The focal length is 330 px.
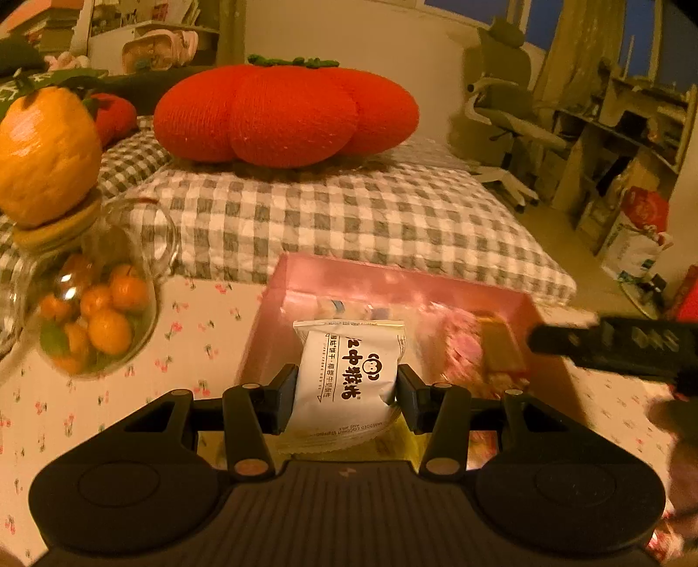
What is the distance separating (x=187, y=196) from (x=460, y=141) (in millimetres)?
2118

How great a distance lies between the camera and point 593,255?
1.40 m

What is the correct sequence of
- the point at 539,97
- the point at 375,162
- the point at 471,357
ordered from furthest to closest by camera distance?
the point at 539,97 > the point at 375,162 > the point at 471,357

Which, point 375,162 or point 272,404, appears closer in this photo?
point 272,404

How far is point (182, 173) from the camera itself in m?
0.33

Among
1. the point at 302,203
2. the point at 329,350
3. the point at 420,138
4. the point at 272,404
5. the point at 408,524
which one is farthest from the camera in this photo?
the point at 420,138

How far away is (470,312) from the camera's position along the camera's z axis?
287 millimetres

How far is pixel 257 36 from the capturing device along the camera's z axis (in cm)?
148.2

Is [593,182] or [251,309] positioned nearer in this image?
[251,309]

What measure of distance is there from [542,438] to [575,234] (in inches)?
80.48

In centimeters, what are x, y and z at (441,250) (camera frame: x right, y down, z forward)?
(10.3, -4.9, 33.8)

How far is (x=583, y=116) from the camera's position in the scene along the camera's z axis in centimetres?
144.0

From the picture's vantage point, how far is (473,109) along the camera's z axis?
4.910 ft

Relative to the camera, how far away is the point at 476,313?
313 mm

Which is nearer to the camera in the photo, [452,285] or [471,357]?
[471,357]

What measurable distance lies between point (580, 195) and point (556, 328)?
2.27m

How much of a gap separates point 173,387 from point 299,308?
5.26 inches

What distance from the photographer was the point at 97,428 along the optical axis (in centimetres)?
17.1

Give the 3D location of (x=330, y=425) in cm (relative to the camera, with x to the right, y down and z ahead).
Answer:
(-0.7, 5.6, 13.2)

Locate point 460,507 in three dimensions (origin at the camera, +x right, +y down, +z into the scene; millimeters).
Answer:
(20, 38, 46)

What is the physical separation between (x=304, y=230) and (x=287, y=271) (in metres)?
0.05

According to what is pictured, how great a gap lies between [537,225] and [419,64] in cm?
122.1

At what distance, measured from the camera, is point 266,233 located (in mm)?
307
